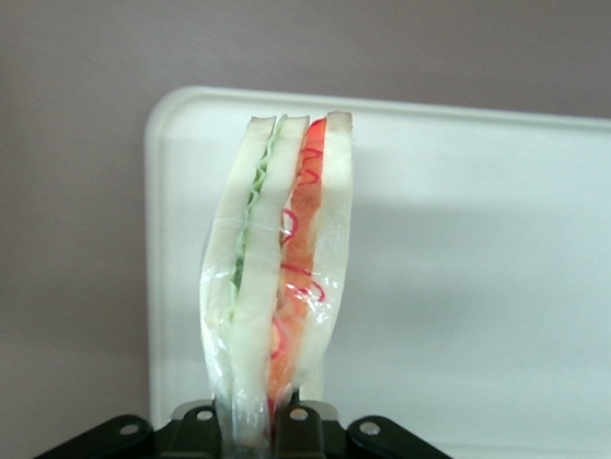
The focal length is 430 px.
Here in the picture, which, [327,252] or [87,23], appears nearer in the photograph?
[327,252]

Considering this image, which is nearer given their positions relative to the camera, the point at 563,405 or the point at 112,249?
the point at 112,249

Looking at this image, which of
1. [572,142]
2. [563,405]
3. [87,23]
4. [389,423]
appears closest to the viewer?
[389,423]

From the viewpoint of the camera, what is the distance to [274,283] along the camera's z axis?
0.125m

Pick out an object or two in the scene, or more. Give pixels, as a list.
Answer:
- clear-wrapped triangular white-bread sandwich (277,272)

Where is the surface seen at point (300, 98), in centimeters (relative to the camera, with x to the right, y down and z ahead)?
(-0.3, -8.3, 27.1)

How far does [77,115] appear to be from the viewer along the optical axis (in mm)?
270

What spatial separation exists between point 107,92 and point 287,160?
176mm

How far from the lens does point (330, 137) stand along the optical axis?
0.521 feet

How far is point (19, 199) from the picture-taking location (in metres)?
0.280

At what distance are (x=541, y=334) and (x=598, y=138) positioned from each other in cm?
14.1

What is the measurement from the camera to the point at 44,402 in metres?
0.314

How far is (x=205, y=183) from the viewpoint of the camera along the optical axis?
280 mm

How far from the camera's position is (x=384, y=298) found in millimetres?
302

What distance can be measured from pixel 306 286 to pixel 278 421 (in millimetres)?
38

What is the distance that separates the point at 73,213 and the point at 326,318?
9.08 inches

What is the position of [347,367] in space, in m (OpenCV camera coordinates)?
(0.031, 0.103, 0.313)

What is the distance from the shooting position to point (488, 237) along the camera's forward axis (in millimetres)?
294
